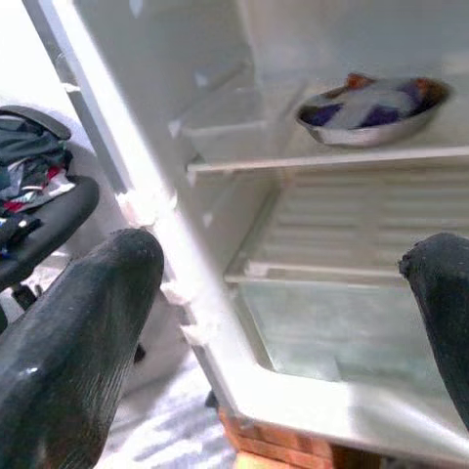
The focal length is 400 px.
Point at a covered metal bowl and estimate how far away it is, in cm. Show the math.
Pixel: (371, 103)
Edges: (298, 107), (434, 115)
Span in the image = sqrt((434 - 298)^2 + (115 - 107)^2) = 136 px
Physical span ≈ 15.0 cm
Distance = focal length * physical span / span in the image = 400 * 15.0 / 136 = 44.1 cm
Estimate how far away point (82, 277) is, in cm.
7.1
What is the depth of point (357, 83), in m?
0.48
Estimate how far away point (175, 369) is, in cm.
103.9
